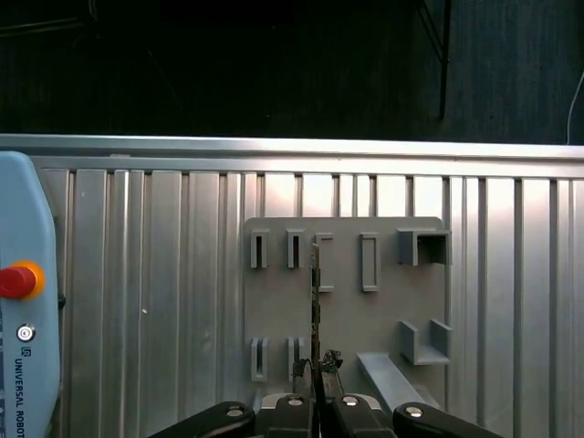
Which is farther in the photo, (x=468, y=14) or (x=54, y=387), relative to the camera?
(x=468, y=14)

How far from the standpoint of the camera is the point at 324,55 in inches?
47.95

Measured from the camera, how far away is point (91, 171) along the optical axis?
0.375 m

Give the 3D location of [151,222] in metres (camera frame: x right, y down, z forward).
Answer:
(-0.144, -0.002, 0.376)

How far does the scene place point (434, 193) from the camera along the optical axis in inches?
15.13

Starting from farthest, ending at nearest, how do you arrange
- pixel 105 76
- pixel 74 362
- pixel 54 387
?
pixel 105 76 > pixel 74 362 > pixel 54 387

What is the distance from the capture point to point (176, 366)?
0.374 metres

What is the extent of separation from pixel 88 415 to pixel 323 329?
0.853 feet

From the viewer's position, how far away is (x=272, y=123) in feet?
3.944

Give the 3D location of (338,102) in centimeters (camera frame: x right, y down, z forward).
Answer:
(15.9, -40.6, 121.1)

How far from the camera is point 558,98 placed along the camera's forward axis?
1.234 m

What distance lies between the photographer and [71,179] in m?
0.377

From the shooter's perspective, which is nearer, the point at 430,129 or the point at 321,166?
the point at 321,166

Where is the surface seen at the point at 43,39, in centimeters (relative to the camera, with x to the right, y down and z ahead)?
(-82.4, -61.4, 119.2)

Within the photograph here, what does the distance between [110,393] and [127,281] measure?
119mm

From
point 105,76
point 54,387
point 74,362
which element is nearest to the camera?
point 54,387

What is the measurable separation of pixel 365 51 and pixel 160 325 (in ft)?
3.810

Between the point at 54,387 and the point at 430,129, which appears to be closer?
the point at 54,387

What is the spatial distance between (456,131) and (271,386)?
1.131 meters

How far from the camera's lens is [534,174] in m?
0.386

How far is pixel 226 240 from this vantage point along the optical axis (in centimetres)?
37.7

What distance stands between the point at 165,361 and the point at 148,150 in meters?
0.221

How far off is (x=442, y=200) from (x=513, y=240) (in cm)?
8.8
